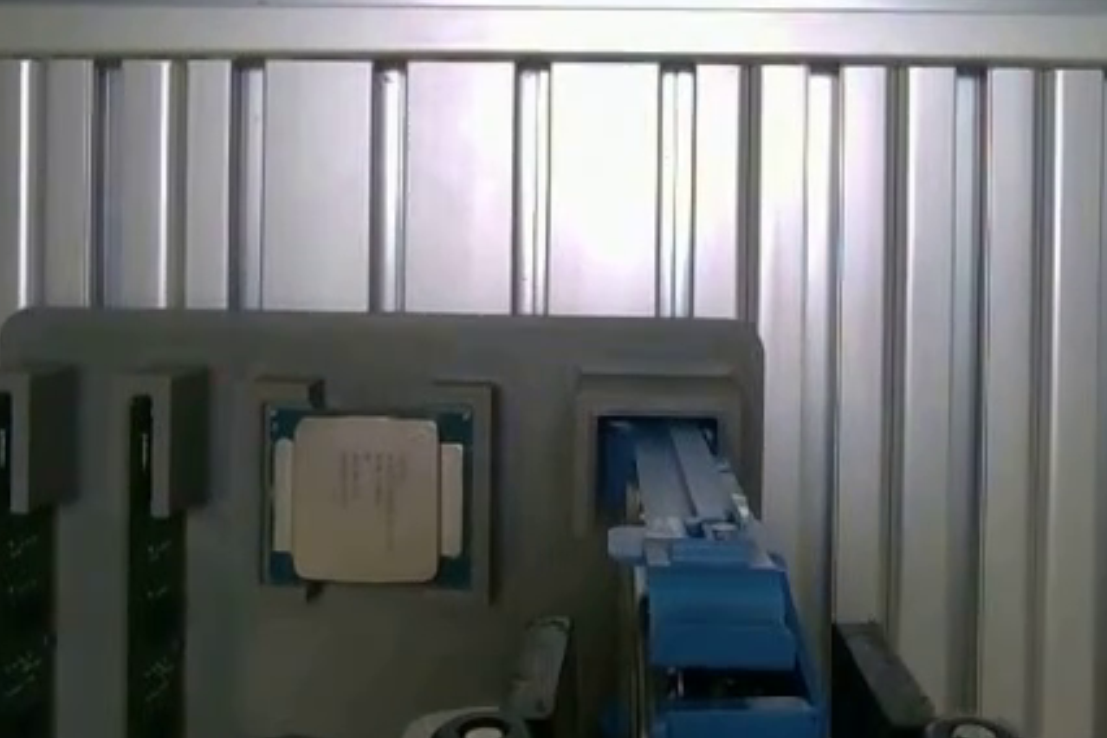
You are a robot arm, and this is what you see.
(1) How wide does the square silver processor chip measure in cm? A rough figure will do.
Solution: Width-wise, the square silver processor chip comes in at 4 cm.
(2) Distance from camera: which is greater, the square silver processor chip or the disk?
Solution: Comparing the disk and the square silver processor chip, the more distant object is the square silver processor chip.
